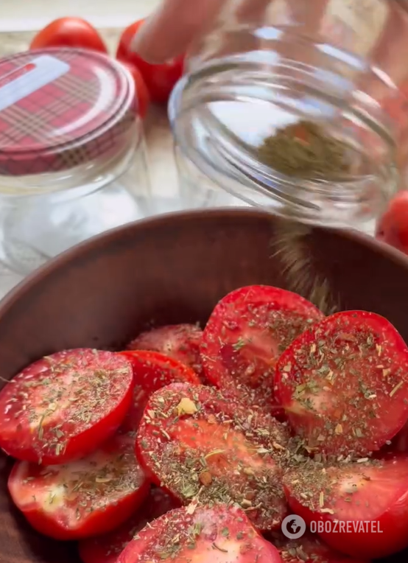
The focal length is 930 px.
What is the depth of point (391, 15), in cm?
27.4
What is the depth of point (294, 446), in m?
0.305
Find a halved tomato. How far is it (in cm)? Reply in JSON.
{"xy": [214, 451], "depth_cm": 29.6}
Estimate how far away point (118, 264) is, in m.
0.331
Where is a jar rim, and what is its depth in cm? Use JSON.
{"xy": [241, 155], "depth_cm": 33.1}
